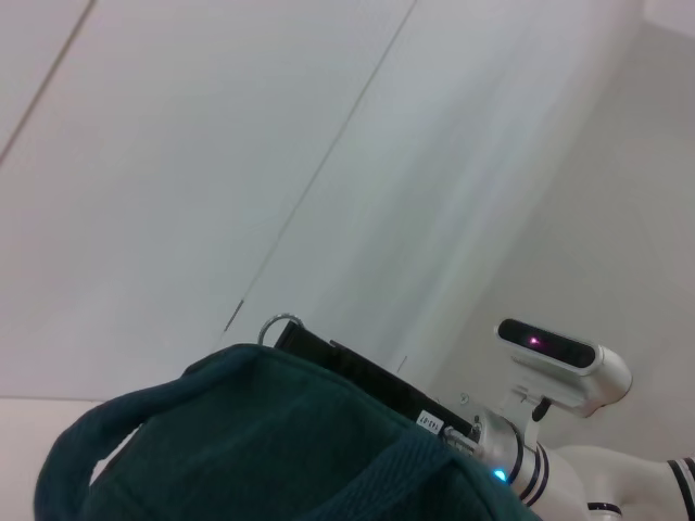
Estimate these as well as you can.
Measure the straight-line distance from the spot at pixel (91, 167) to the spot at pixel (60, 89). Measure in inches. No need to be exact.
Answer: 3 in
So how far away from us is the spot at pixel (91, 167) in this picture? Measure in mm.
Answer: 528 mm
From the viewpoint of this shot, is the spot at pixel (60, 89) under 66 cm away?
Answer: yes
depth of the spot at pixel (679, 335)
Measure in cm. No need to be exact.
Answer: 170 cm
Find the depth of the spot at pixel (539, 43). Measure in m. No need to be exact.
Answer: 1.21 m
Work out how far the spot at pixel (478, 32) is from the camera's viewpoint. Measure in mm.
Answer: 978 mm
